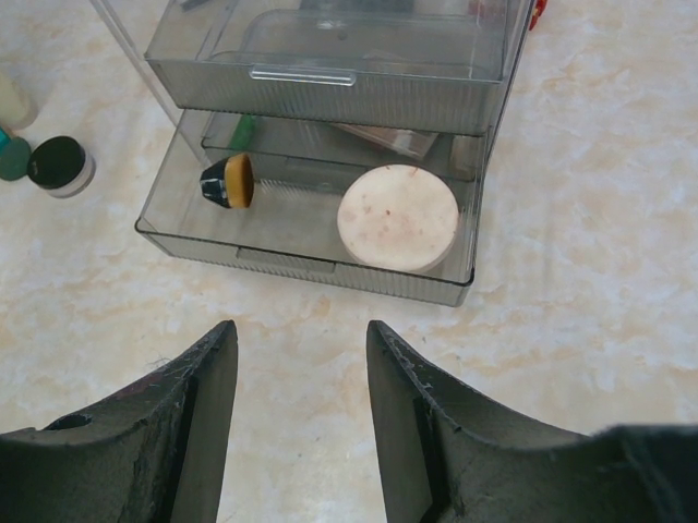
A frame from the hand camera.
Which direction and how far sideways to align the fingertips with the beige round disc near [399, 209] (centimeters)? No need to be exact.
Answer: 7 cm right
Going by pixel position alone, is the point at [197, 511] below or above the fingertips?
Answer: below
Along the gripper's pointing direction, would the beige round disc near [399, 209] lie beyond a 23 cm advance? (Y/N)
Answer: N
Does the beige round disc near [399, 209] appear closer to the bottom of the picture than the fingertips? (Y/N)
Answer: N
